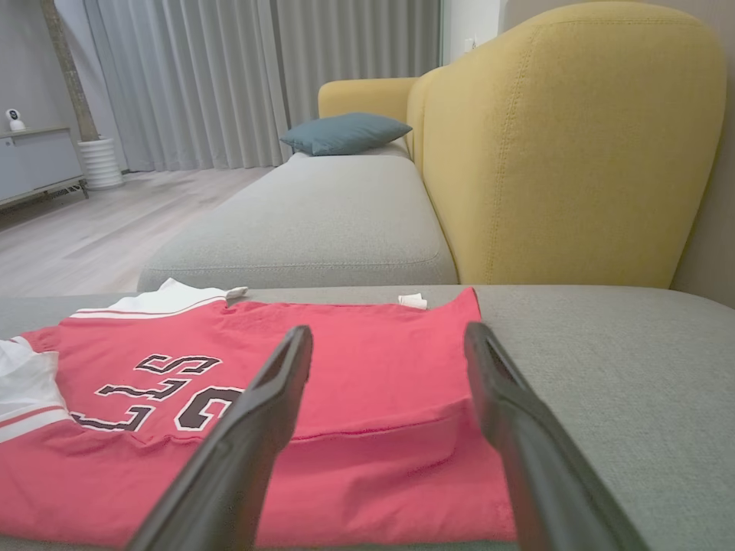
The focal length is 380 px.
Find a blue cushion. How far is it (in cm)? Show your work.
Pixel: (343, 135)
Opposite edges: (289, 145), (405, 124)
Size in pixels = sqrt((405 - 289)**2 + (145 - 124)**2) = 118 px
True size ~ 53.2 cm
Depth = focal length * true size / size in pixels = 380 * 53.2 / 118 = 171.3 cm
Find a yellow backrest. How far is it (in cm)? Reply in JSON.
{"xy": [575, 109], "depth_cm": 45.2}
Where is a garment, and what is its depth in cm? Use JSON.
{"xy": [44, 446], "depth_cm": 22.3}
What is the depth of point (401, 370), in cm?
29.0
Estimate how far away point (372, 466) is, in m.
0.20
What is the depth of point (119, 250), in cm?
171.1
